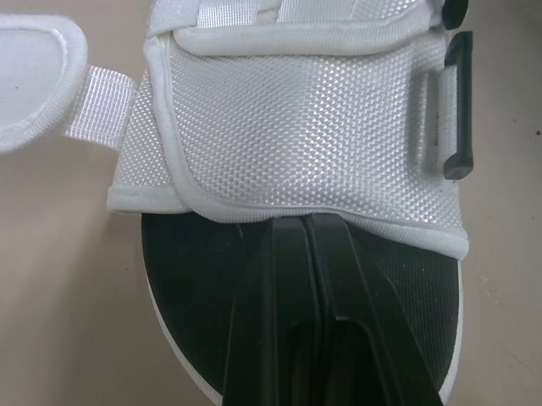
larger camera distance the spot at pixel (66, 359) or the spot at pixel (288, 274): spot at pixel (66, 359)
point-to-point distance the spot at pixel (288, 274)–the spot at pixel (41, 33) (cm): 10
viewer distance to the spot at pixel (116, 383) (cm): 10
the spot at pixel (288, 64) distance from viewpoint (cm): 9
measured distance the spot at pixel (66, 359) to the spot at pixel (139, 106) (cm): 9
